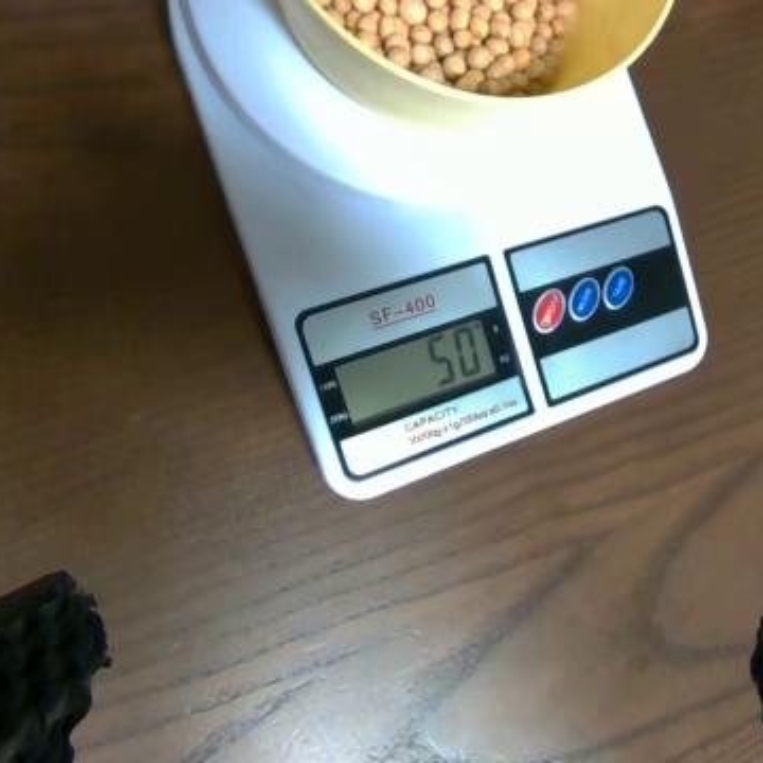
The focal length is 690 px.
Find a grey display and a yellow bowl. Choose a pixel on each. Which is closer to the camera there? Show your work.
Grey display: at (435, 363), depth ≈ 22.2 cm
Yellow bowl: at (382, 77), depth ≈ 16.7 cm
Comparison: 16.7 < 22.2
Closer to the camera: yellow bowl
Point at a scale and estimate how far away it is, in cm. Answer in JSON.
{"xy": [467, 253], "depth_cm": 22.5}
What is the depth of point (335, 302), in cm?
21.2
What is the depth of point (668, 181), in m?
0.28
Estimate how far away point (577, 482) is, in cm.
25.3
